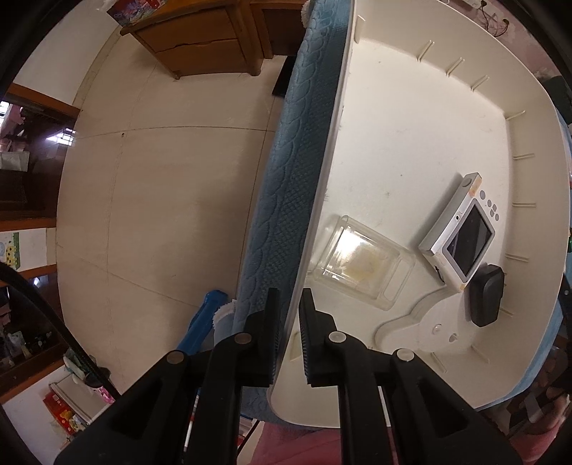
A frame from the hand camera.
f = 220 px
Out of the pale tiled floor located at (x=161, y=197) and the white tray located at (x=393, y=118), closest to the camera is the white tray.
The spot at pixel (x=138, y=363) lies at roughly 98.0 cm from the camera.
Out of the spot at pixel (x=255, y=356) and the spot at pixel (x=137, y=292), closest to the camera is the spot at pixel (x=255, y=356).
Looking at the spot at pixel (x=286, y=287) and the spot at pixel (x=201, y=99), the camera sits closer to the spot at pixel (x=286, y=287).
